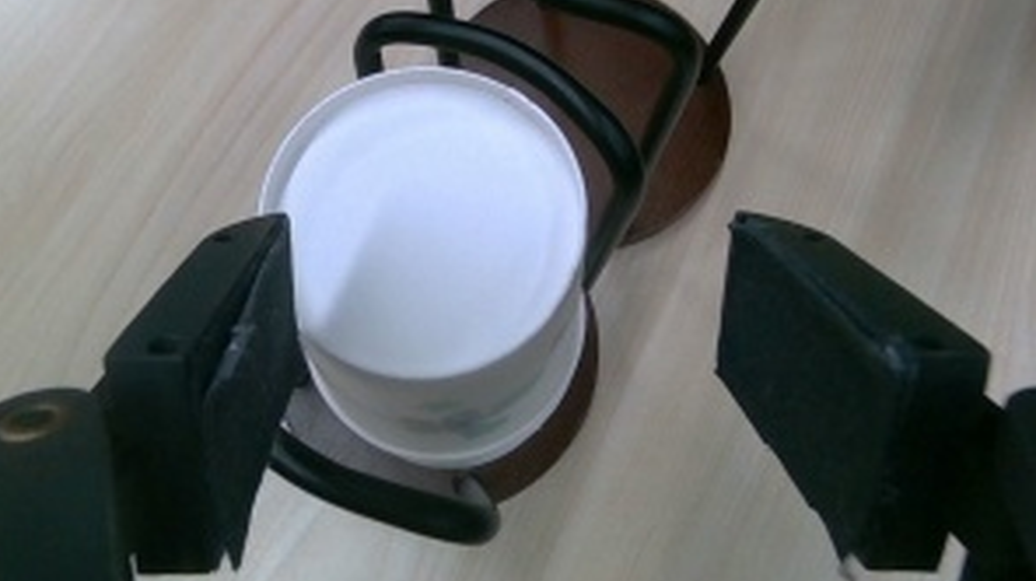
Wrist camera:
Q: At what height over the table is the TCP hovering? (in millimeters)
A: 150 mm
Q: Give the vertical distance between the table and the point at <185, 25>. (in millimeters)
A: 0 mm
